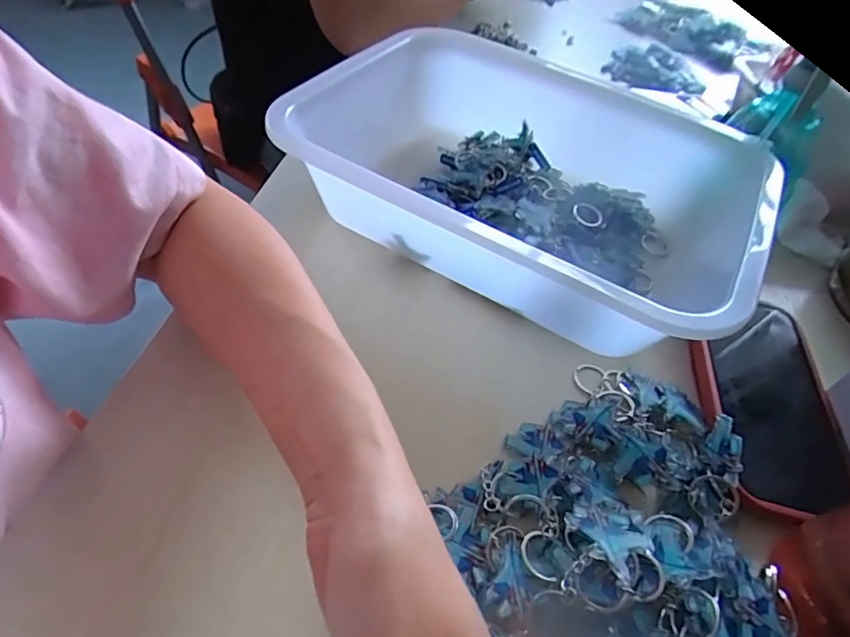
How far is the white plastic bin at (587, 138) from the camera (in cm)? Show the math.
Endpoints: (270, 108), (761, 288)
Real size ≈ 40.9 cm
Size in the image = sqrt((761 - 270)^2 + (288 - 108)^2) = 523 px
Focal length ≈ 520 px
Depth = focal length * real size / size in the image = 520 * 40.9 / 523 = 40.7 cm
